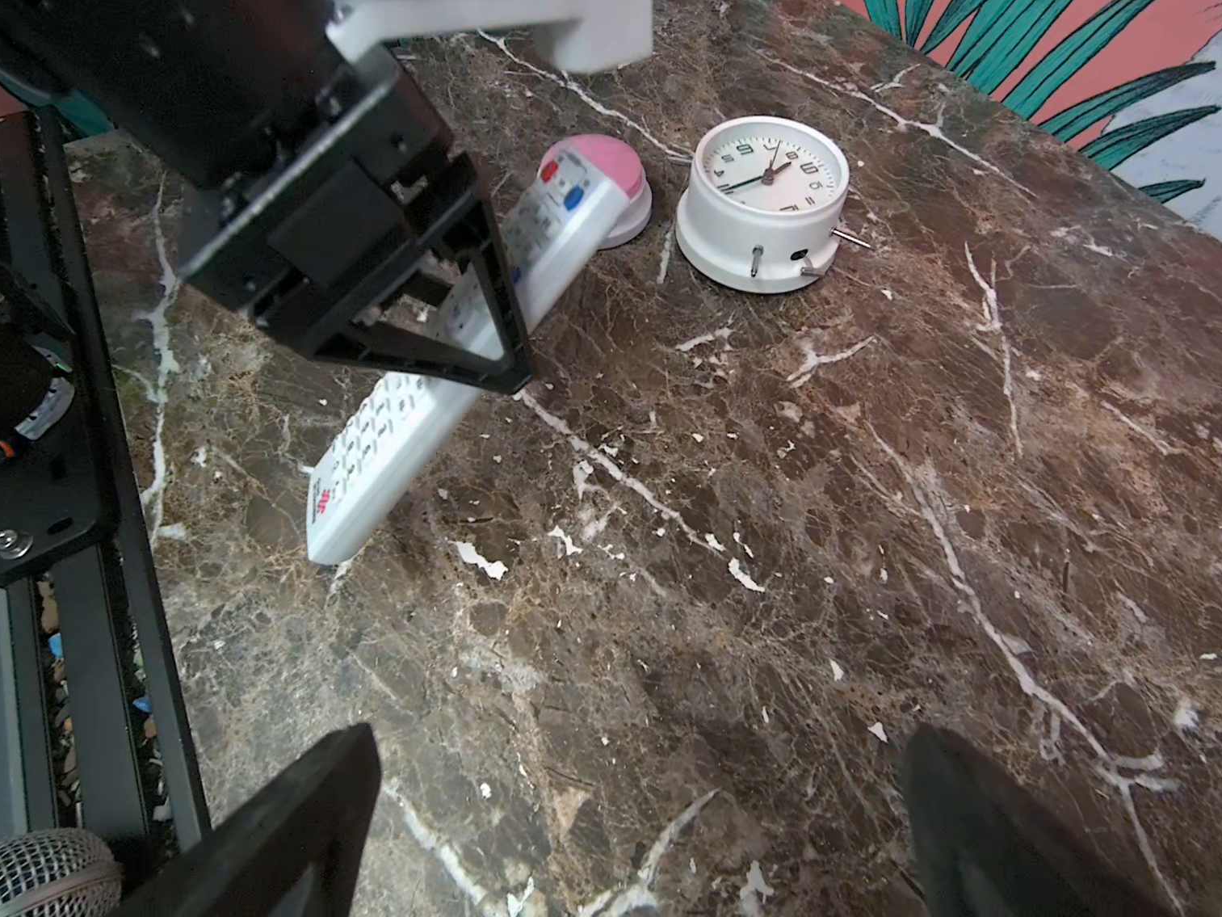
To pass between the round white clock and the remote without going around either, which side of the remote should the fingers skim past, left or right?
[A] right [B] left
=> A
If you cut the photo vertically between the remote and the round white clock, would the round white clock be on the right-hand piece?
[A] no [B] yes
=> B
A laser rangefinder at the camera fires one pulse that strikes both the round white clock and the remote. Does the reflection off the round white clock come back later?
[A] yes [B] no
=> A
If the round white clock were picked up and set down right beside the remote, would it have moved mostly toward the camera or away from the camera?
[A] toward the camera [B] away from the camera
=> A
